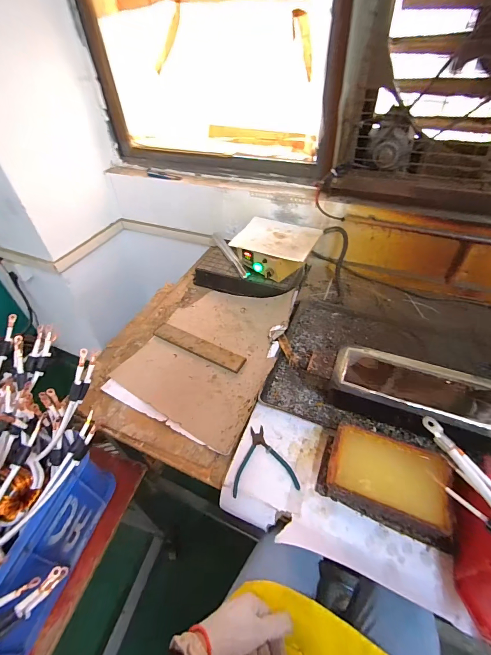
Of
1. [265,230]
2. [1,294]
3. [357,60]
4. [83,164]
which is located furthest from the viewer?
[1,294]

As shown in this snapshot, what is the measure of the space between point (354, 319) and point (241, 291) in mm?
372

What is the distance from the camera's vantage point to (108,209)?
1369mm

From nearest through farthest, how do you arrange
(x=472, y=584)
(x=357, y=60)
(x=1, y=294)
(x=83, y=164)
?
(x=472, y=584) < (x=357, y=60) < (x=83, y=164) < (x=1, y=294)

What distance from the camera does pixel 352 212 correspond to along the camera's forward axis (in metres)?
0.990

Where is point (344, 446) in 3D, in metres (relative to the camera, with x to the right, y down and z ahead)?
(0.197, 0.235, 0.611)

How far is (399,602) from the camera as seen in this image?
0.527m

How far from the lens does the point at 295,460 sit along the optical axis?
638mm

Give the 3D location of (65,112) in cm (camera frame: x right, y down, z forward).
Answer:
(-66.8, -79.8, 113.8)

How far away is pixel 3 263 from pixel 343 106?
1.464 metres

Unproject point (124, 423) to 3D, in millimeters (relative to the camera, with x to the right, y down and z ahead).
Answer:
(-293, 232, 760)

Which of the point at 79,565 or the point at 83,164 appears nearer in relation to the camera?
the point at 79,565

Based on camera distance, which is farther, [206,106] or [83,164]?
[83,164]

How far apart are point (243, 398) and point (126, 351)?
0.387 meters

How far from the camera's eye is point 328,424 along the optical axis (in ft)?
2.244

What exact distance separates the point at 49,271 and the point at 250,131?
0.967m

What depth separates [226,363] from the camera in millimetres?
852

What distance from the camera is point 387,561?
20.27 inches

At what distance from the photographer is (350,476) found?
591mm

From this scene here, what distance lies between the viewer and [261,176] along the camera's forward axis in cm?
112.5

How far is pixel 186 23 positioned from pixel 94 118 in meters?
0.525

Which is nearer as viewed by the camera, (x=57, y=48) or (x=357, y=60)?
(x=357, y=60)

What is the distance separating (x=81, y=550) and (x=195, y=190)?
110.5 centimetres
